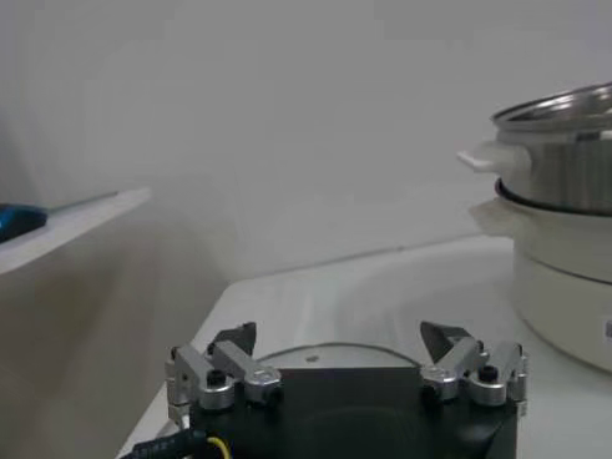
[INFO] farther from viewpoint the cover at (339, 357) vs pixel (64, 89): pixel (64, 89)
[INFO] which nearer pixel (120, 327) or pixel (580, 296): pixel (580, 296)
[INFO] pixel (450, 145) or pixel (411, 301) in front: pixel (411, 301)
